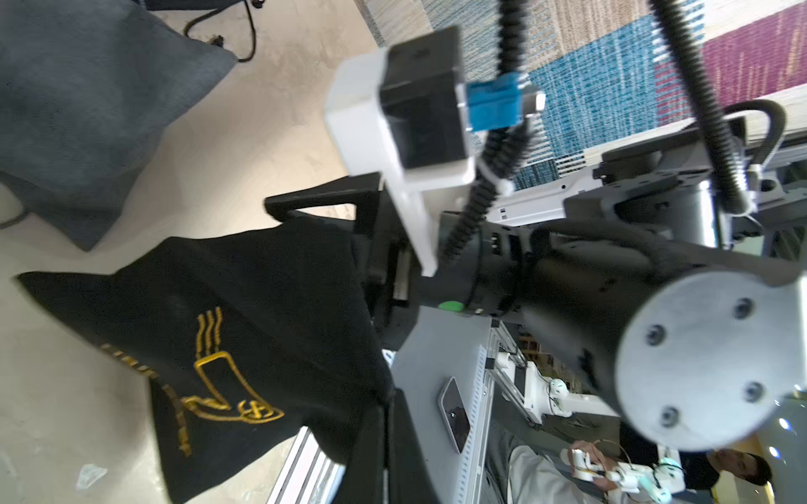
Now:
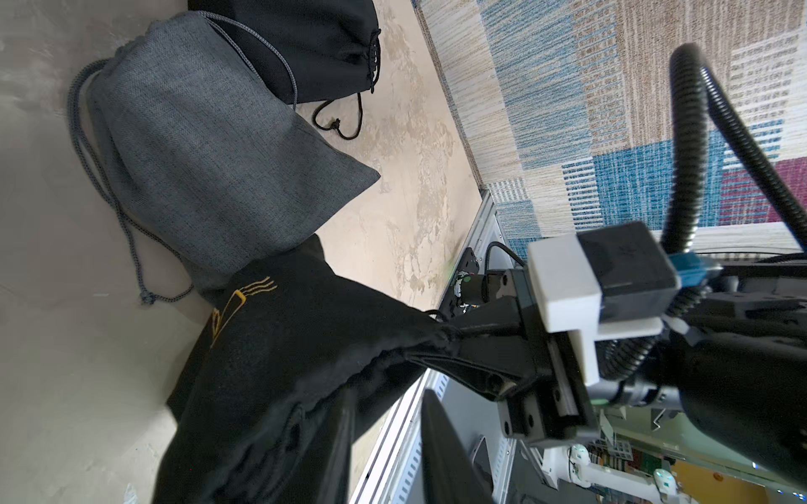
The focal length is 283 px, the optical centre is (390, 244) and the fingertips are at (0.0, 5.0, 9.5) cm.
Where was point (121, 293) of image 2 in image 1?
out of view
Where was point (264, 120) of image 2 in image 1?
[77, 0]
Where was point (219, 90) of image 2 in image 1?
out of view
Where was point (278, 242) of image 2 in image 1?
[109, 137]
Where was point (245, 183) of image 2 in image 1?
[43, 63]
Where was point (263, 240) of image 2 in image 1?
[86, 134]
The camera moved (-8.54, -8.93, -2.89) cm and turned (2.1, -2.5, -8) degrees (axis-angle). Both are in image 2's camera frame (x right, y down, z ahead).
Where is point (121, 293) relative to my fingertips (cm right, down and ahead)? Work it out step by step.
Match in image 1: out of view, so can't triangulate
Depth by eye: about 22.3 cm
Right of the camera: about -21.2 cm
Down from the camera: about 3.6 cm
Offset = (right, down, depth) - fingertips = (-21.2, 3.6, 22.3) - (0.0, 5.0, 9.5) = (-21.2, -1.4, 12.8) cm
If I closed now, would that point be between the fingertips? no
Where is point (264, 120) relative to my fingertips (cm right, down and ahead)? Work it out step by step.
Match in image 1: (77, 0)
Lens distortion: small
Corrected for the turn = (77, 0) rotated by (-2.1, 2.5, 8) degrees = (145, -10)
Parallax in y = -10 - 120 = -130 px
Pixels from centre = -10 - 244 = -254 px
Depth = (focal length * move down - pixels from centre * move ahead) / parallax = (283 * (-8.93) - (-254) * (-2.89)) / (-130) = (-2527.19 - 734.06) / (-130) = -3261.25 / (-130) = 25.1 cm
Right of the camera: about -11.1 cm
Down from the camera: about -10.3 cm
Offset = (right, down, depth) - fingertips = (-11.1, -10.3, 25.1) - (0.0, 5.0, 9.5) = (-11.1, -15.3, 15.6) cm
If I closed now, would that point be between the fingertips? no
